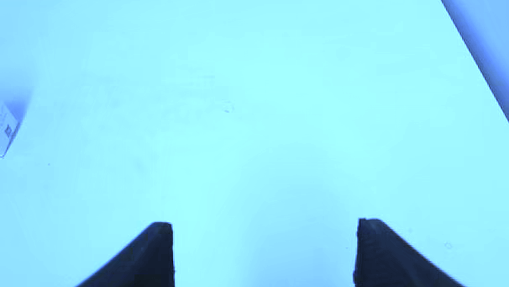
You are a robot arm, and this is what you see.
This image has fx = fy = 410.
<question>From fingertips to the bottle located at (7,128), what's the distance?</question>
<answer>42.8 cm.</answer>
